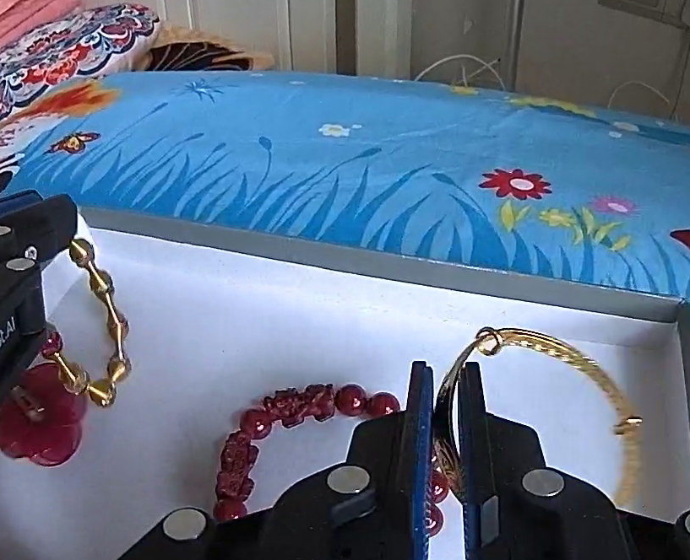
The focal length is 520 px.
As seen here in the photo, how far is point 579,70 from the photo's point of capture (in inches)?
23.94

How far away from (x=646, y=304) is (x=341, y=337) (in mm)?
120

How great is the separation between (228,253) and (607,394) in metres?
0.167

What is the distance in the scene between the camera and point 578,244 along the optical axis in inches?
9.61

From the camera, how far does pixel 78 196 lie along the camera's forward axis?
1.017ft

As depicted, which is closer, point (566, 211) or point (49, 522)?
point (49, 522)

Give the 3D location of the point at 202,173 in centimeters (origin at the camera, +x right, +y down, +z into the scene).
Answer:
(-9.1, -6.5, 31.5)

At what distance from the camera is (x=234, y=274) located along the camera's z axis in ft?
0.747

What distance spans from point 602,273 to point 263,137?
0.230 meters

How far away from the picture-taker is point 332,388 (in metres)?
0.182

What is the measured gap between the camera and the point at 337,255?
20.9 centimetres

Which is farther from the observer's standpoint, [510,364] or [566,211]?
[566,211]

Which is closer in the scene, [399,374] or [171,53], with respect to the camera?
[399,374]

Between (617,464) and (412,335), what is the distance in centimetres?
9.3

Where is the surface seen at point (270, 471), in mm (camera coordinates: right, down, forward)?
(-27, 65, 170)

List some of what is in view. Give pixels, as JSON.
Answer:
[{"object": "red bead bracelet", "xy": [306, 409]}, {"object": "gold bangle", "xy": [555, 350]}]

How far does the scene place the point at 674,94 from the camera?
55.2 centimetres

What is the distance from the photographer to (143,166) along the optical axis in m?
0.328
